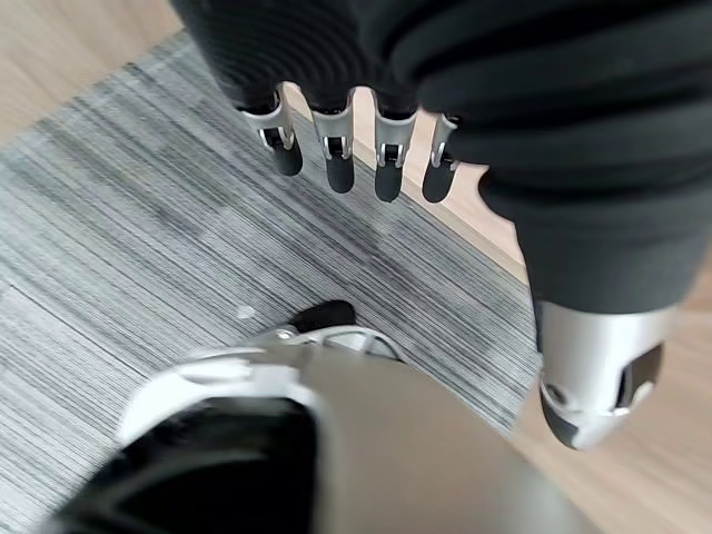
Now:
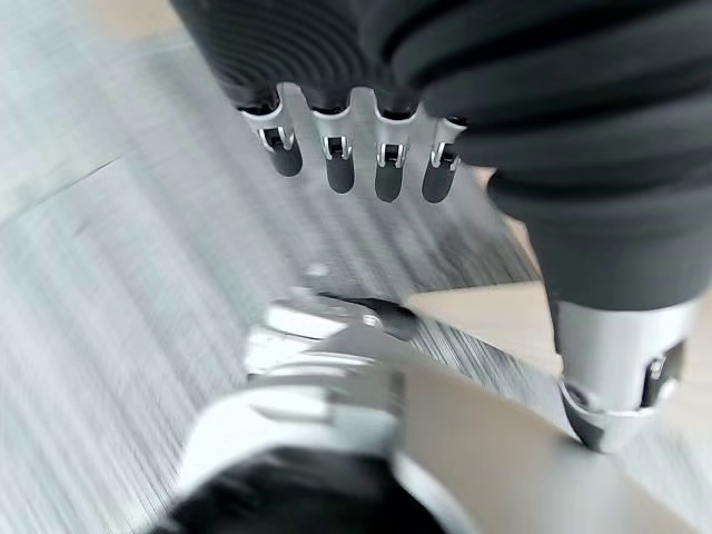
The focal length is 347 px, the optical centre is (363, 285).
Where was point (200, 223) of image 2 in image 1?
[91, 316]
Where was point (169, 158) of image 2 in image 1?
[30, 266]
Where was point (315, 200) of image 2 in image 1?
[196, 247]
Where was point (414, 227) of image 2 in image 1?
[304, 232]
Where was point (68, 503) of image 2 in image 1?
out of view
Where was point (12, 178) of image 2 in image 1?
out of view
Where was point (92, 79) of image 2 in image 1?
out of view
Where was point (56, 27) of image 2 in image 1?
out of view
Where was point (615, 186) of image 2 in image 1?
on the gripper
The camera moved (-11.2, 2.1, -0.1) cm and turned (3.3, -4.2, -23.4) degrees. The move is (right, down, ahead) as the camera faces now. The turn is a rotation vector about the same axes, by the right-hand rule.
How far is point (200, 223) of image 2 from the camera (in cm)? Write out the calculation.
In image 1: (91, 316)
Lens distortion: small
Without the rotation = (91, 316) rotated by (-3.3, 4.2, 23.4) degrees = (135, 234)
Disparity in x = 135 - 200 = -65 px
Pixels from centre = 135 - 363 = -228 px
Depth = (focal length * move right - pixels from centre * move ahead) / disparity = (347 * (-11.2) - (-228) * (-0.1)) / (-65) = (-3886.4 - 22.8) / (-65) = -3909.2 / (-65) = 60.1 cm
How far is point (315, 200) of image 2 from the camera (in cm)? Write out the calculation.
In image 1: (196, 247)
Lens distortion: small
Without the rotation = (196, 247) rotated by (-3.3, 4.2, 23.4) degrees = (250, 212)
Disparity in x = 250 - 315 = -65 px
Pixels from centre = 250 - 363 = -113 px
Depth = (focal length * move right - pixels from centre * move ahead) / disparity = (347 * (-11.2) - (-113) * (-0.1)) / (-65) = (-3886.4 - 11.3) / (-65) = -3897.7 / (-65) = 60.0 cm
